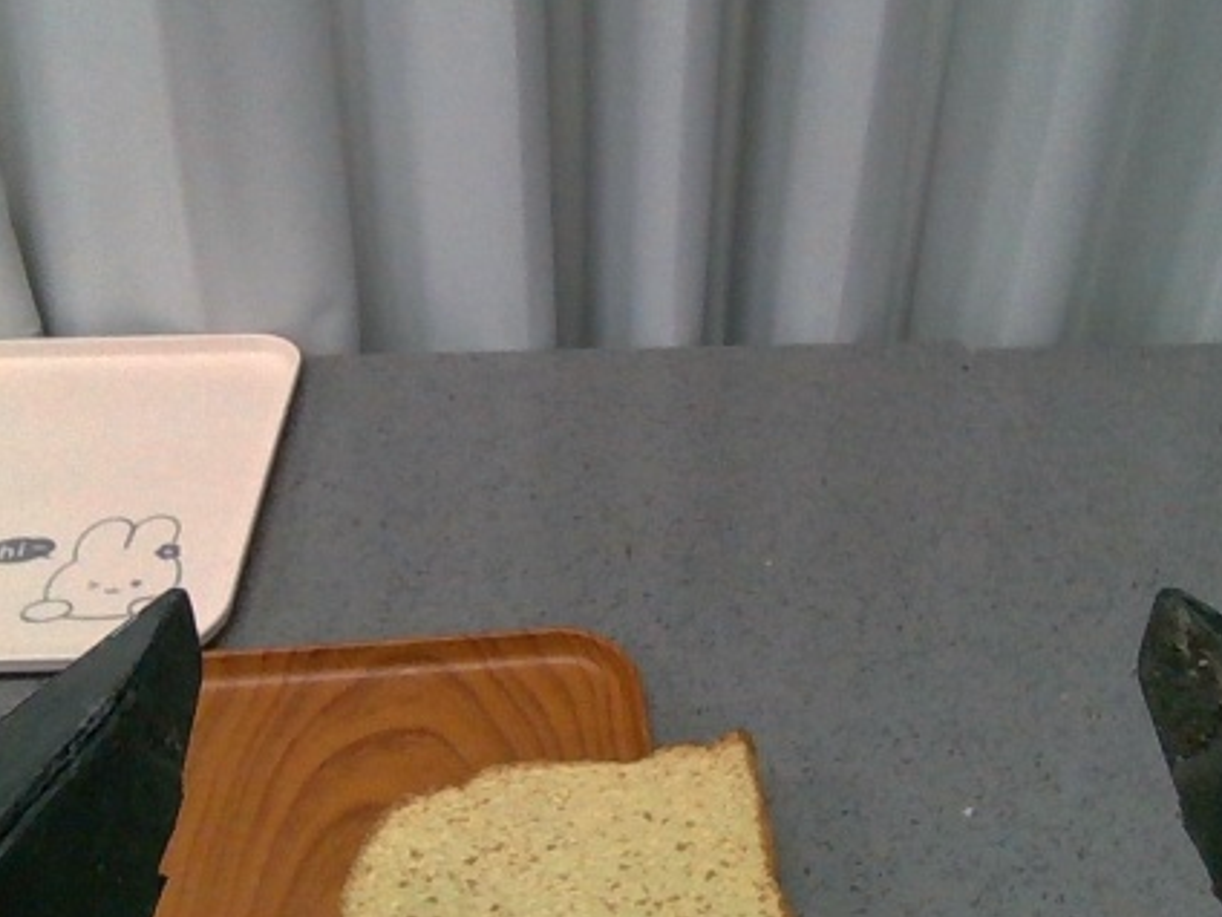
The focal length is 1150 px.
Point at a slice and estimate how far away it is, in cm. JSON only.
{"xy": [577, 915], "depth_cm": 35.8}
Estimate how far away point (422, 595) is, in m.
0.527
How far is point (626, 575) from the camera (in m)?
0.537
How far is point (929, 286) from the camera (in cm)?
74.9
